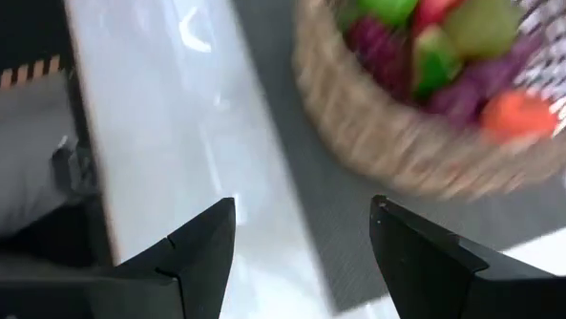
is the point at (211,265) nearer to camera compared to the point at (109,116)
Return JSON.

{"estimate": true}

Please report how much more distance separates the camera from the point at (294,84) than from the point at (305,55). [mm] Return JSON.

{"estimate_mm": 94}

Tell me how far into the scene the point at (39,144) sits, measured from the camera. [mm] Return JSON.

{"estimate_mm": 498}

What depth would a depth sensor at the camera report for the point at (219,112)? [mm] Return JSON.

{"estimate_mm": 418}

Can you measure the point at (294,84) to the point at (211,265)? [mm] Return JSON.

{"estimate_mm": 378}

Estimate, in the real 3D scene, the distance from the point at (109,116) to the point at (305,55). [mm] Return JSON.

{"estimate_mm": 273}

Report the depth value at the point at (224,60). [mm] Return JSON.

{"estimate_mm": 434}

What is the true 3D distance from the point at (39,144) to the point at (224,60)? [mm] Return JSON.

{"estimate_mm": 344}

